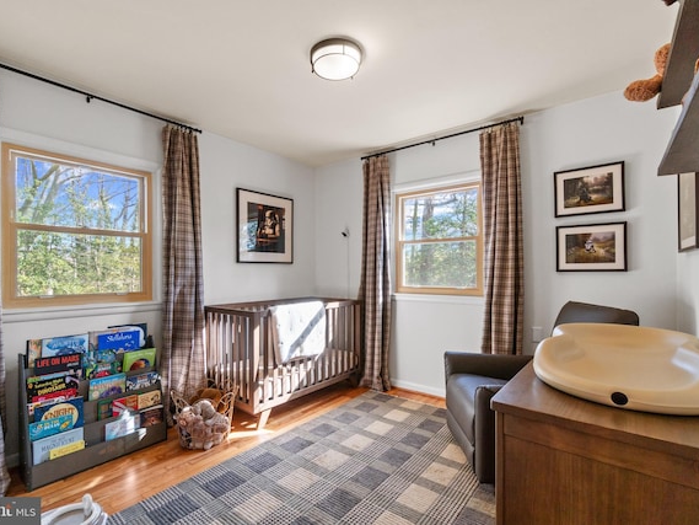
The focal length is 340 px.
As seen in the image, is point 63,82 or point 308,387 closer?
point 63,82

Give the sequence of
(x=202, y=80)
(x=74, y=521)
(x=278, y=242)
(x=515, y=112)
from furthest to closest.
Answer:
(x=278, y=242) > (x=515, y=112) > (x=202, y=80) > (x=74, y=521)

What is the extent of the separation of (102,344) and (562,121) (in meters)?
3.64

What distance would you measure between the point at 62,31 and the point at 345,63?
4.75 ft

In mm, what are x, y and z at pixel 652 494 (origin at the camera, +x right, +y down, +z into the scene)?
(548, 419, 618)

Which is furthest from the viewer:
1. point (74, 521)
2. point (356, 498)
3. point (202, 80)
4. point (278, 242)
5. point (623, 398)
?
point (278, 242)

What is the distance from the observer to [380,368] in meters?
3.36

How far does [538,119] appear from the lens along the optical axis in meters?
2.65

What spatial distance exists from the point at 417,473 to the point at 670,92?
2049 millimetres

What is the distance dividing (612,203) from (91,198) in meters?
3.67

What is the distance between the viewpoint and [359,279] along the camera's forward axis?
369 centimetres

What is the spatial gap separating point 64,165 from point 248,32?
1624 millimetres

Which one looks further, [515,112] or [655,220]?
[515,112]

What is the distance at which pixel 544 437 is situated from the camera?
73 cm

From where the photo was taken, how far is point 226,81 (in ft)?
7.24

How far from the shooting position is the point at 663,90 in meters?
0.96

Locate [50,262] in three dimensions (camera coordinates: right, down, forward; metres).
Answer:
(-1.97, 0.00, 2.25)

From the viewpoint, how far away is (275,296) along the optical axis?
3.64 m

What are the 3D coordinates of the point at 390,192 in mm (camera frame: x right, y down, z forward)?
(406, -703, 3425)

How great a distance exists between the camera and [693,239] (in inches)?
60.5

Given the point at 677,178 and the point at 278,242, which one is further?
the point at 278,242

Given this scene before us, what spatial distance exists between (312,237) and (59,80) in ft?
8.28

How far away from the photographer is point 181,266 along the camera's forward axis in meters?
2.66
